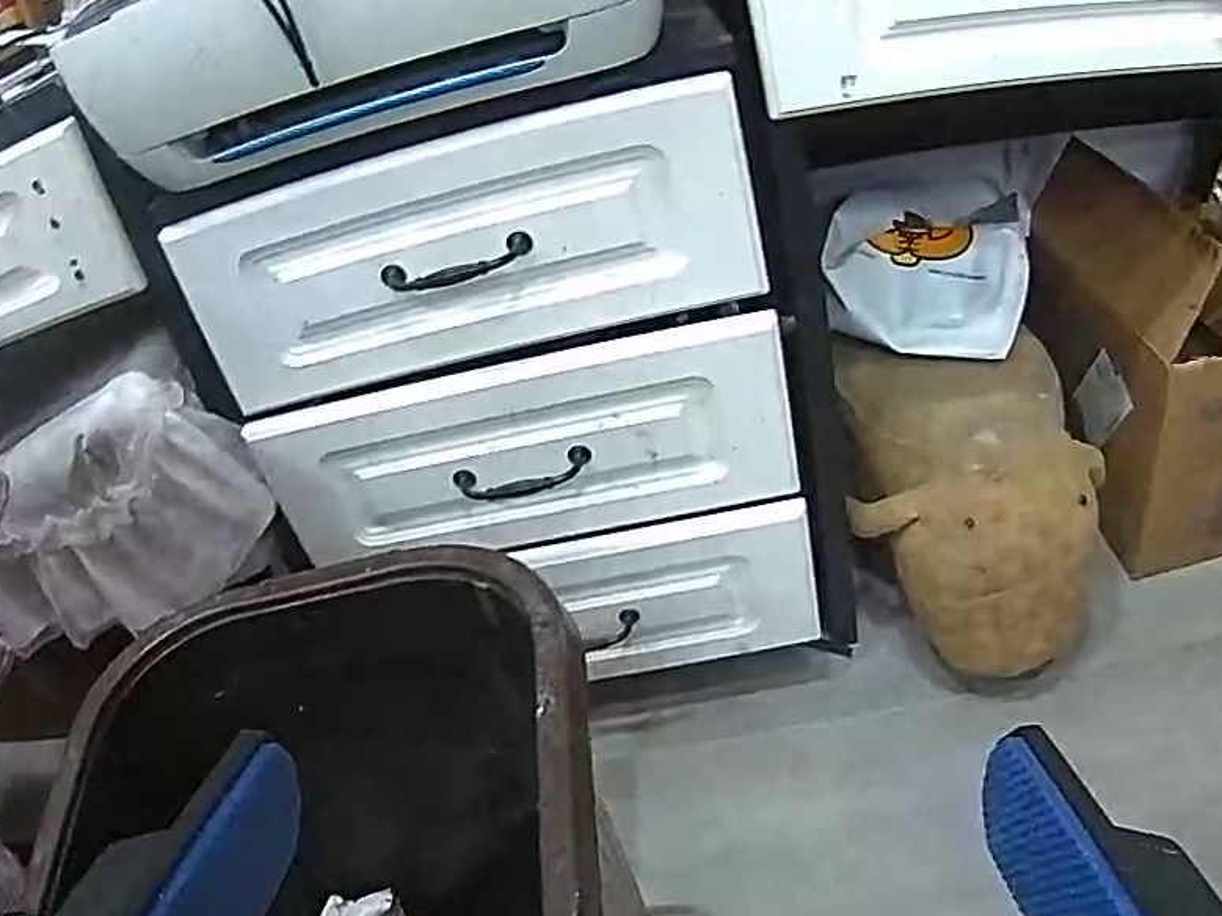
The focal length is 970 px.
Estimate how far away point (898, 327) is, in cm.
87.7
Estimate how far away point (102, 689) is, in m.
0.35
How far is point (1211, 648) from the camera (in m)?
0.86
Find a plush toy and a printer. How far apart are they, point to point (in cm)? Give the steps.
Plush toy: at (976, 474), depth ≈ 81.4 cm
Printer: at (218, 63), depth ≈ 53.4 cm
Gap across the image ≈ 62.1 cm
Depth gap = 81.4 − 53.4 = 28.0 cm
Distance = √(gap across the image² + depth gap²) = √(62.1² + 28.0²) = 68.1 cm
